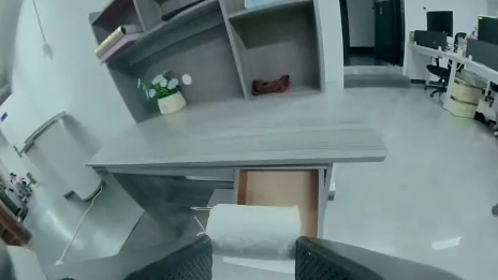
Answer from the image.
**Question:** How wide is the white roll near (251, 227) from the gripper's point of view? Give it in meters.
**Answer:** 0.032

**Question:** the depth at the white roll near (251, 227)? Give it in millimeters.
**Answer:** 90

